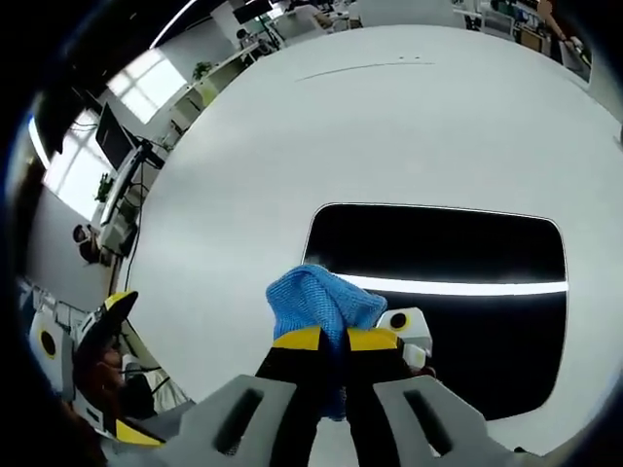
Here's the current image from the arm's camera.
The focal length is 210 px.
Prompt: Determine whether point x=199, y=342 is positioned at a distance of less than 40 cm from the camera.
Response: yep

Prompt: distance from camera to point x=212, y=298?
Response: About 18.4 cm.

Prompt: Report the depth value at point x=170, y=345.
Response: Around 18.1 cm.

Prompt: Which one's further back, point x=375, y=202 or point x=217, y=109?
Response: It's point x=217, y=109.

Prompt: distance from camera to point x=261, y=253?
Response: Somewhere near 18.4 cm.

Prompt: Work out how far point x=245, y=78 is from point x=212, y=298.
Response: It's about 77.9 cm.

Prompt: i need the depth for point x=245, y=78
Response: Somewhere near 55.7 cm.

